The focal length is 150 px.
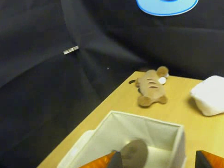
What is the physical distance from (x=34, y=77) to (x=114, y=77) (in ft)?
1.828

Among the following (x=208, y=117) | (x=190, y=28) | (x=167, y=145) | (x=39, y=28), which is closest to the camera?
(x=167, y=145)

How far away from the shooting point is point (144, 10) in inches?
26.15

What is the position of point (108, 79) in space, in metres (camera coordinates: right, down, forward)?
(-0.029, -0.041, 1.072)

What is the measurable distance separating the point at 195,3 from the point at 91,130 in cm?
73.2

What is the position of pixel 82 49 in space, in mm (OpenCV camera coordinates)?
(-215, -275, 1041)

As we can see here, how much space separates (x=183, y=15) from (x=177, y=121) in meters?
0.523

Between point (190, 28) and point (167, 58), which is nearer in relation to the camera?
point (190, 28)

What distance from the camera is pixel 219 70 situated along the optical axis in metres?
0.583

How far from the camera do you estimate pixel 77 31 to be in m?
0.995

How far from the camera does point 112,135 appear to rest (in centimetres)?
38.5

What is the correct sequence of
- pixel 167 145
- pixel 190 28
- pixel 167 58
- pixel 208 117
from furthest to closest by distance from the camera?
pixel 167 58 > pixel 190 28 > pixel 208 117 > pixel 167 145

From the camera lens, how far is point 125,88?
30.23 inches

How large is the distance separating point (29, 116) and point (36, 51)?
0.440m

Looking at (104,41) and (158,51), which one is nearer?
(158,51)

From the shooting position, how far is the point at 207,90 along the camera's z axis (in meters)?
0.408

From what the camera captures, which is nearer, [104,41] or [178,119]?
[178,119]

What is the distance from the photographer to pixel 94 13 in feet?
2.900

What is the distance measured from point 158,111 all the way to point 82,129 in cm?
32.2

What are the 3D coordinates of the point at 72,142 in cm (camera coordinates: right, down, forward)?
(-16.9, 25.0, 54.4)

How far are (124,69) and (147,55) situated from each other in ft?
0.717

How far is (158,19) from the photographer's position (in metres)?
0.652

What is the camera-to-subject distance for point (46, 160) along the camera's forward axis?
49.7 cm
